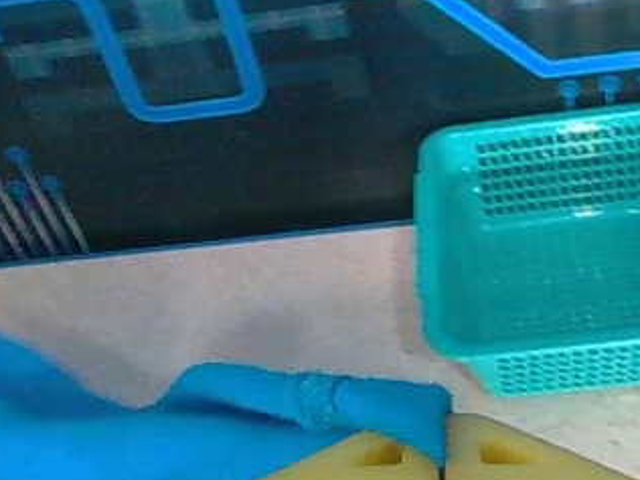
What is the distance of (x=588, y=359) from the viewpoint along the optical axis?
55.6 cm

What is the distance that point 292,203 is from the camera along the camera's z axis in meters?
0.820

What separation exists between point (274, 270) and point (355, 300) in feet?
0.315

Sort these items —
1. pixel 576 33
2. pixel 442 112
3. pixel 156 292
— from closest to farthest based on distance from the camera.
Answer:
pixel 576 33, pixel 442 112, pixel 156 292

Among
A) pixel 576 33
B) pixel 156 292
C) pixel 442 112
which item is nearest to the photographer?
pixel 576 33

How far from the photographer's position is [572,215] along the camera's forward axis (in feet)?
2.407

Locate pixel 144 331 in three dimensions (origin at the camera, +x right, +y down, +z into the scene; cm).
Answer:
(-15.9, 8.2, 77.4)

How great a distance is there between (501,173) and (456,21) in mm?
150

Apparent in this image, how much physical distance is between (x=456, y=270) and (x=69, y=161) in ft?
1.320

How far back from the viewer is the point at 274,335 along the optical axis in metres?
0.733

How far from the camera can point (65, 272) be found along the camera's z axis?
2.831 ft

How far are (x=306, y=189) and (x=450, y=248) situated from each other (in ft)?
0.662

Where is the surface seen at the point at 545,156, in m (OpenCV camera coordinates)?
(0.207, -0.076, 0.708)

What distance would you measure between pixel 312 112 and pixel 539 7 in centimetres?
22.9

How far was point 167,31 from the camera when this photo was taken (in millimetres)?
700

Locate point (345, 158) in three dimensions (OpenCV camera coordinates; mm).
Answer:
(26, -79, 773)

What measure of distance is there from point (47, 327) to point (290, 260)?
239 mm

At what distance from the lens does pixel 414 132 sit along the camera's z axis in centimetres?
74.3

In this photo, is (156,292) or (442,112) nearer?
(442,112)

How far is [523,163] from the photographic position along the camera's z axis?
0.714 metres

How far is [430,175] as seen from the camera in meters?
0.676
